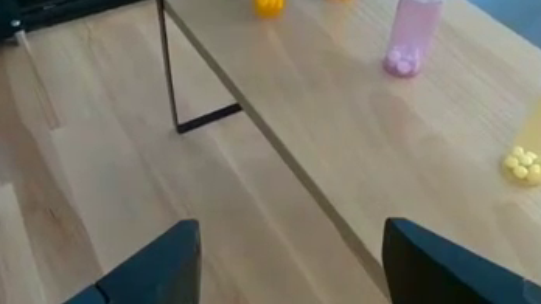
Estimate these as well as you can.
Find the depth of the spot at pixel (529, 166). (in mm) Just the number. 260
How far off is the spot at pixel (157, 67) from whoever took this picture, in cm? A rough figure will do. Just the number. 54
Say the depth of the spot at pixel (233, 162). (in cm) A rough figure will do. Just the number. 46
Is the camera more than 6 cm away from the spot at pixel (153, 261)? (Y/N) Y
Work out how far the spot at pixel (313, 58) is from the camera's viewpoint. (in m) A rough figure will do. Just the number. 0.32
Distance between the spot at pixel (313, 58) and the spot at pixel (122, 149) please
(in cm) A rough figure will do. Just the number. 22
